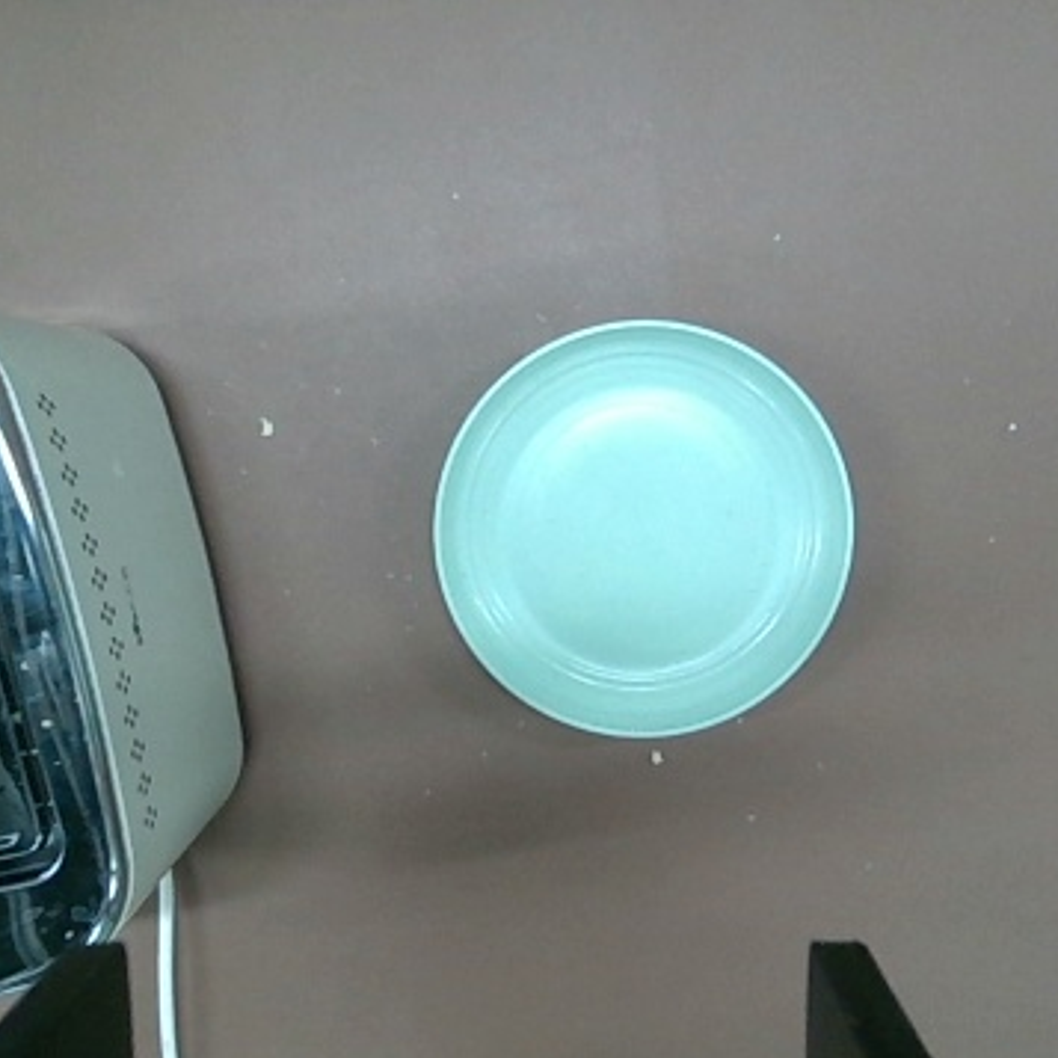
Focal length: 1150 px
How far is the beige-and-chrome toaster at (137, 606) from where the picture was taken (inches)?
Around 17.7 inches.
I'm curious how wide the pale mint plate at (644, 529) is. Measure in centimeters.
Around 19.9 centimeters.
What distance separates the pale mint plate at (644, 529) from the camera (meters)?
Around 0.560 meters.
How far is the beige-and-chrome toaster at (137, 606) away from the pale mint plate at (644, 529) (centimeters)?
Around 23.7 centimeters.
